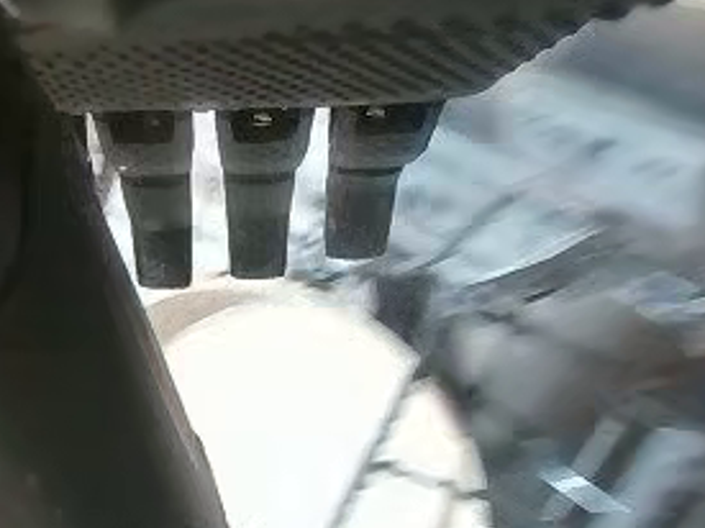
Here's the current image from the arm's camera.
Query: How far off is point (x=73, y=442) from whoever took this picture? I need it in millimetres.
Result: Maybe 59 mm.
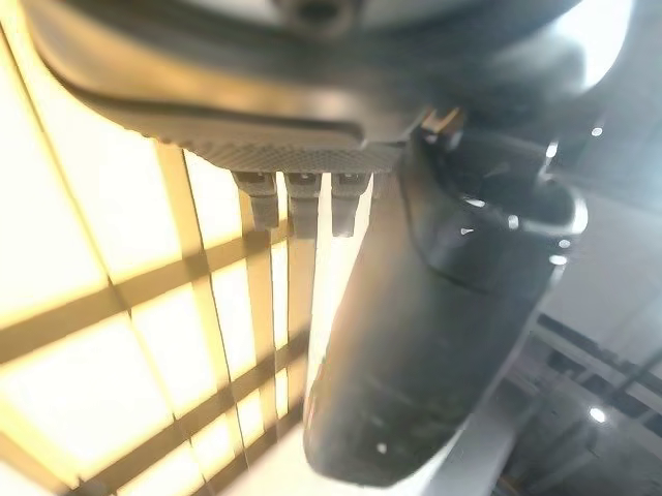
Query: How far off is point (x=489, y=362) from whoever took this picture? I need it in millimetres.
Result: Maybe 66 mm.
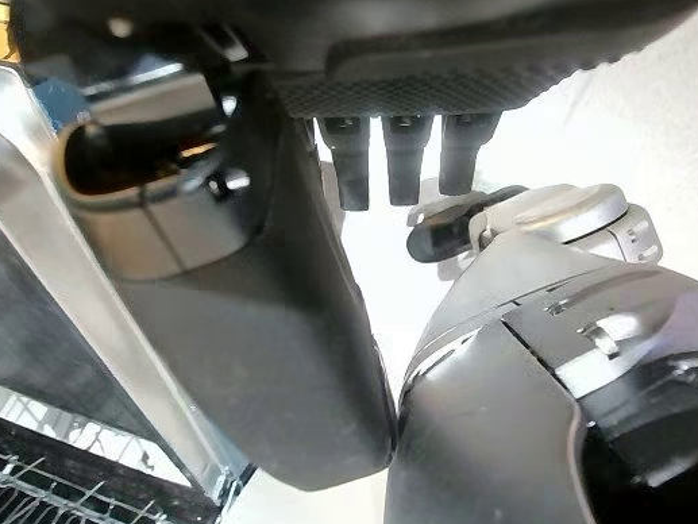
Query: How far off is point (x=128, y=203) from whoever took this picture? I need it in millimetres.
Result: Maybe 46 mm.
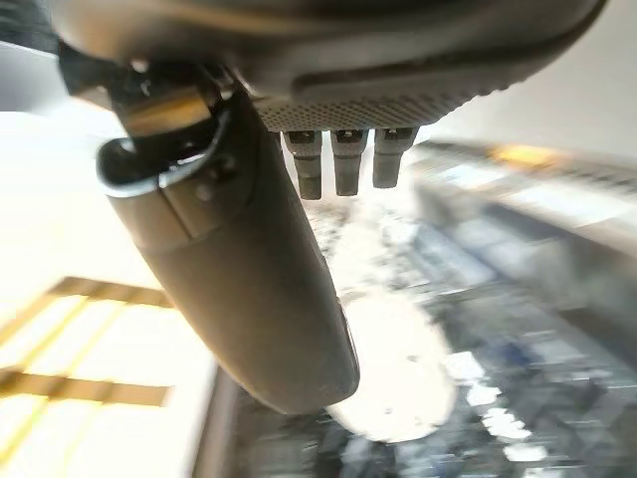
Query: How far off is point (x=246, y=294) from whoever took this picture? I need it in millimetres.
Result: Maybe 62 mm.
